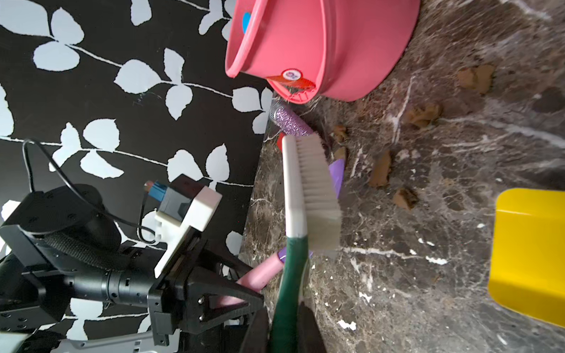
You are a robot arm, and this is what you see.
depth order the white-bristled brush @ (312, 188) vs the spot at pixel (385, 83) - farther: the spot at pixel (385, 83)
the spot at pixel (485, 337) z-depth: 16.7 centimetres
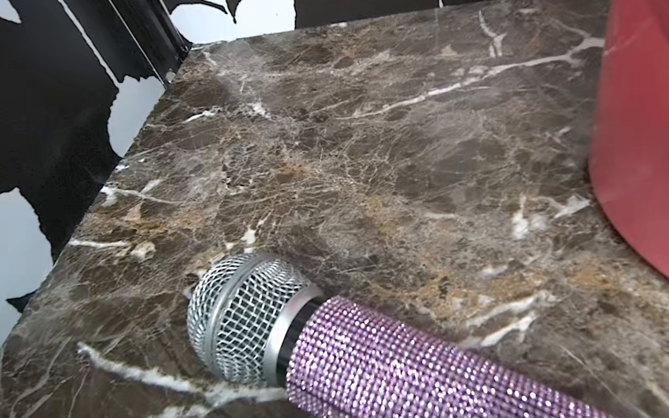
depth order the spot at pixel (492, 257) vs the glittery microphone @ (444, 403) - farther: the spot at pixel (492, 257)
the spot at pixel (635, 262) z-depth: 16.1 centimetres
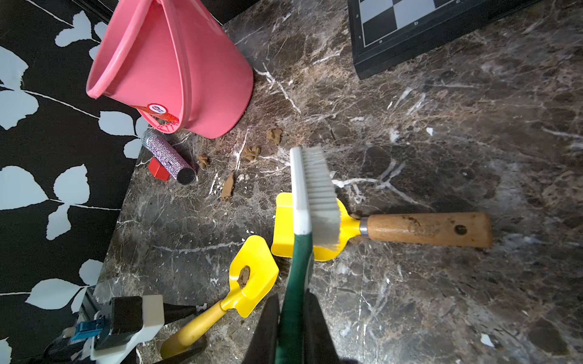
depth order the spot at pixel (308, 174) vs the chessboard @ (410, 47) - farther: the chessboard @ (410, 47)
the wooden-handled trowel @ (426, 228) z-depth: 15.2 centimetres
